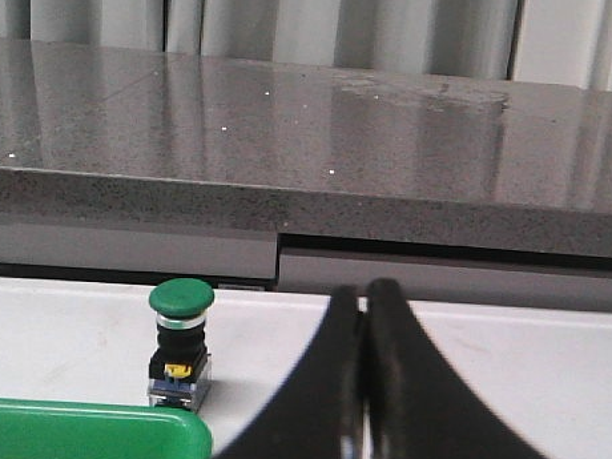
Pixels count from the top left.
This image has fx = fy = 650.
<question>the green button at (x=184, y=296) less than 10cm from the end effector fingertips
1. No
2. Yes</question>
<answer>1. No</answer>
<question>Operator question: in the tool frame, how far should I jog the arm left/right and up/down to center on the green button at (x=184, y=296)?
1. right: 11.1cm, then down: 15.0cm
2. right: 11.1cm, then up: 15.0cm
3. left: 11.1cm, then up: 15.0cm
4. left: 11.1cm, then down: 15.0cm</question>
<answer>4. left: 11.1cm, then down: 15.0cm</answer>
